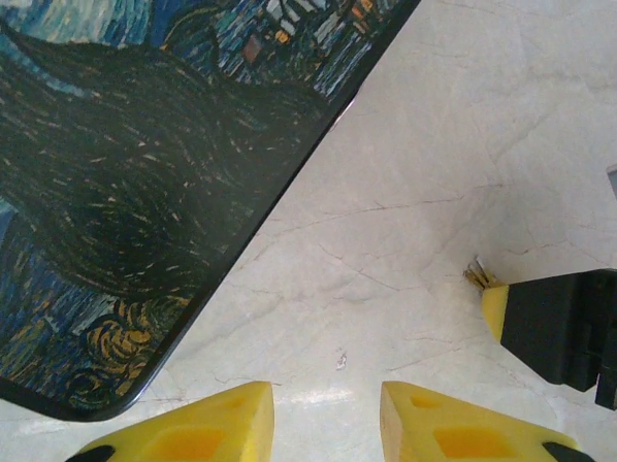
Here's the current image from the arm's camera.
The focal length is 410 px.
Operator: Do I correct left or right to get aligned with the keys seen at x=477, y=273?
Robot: Looks like right.
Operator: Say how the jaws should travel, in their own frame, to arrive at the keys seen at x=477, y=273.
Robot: Move 10.2 cm right, 6.2 cm down and 16.9 cm forward.
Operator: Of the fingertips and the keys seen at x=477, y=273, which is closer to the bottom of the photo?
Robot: The fingertips are nearer the bottom of the photo than the keys seen at x=477, y=273.
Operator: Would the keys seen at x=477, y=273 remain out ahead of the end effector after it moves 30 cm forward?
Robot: Nope
